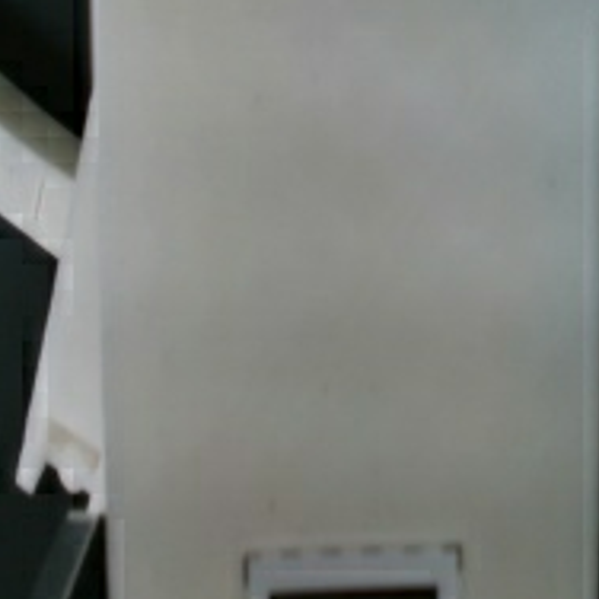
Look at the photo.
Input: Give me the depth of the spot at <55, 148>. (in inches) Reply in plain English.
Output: The camera is separated from the spot at <55, 148> by 8.6 in.
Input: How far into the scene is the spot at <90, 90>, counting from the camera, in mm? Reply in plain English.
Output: From where the picture was taken, the spot at <90, 90> is about 227 mm away.
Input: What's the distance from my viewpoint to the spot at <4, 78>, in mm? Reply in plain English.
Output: The depth of the spot at <4, 78> is 226 mm.
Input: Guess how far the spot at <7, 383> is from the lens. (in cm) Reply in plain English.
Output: The z-distance from the camera to the spot at <7, 383> is 25.6 cm.
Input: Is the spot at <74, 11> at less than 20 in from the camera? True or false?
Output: true
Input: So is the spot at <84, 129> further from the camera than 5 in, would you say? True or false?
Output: true
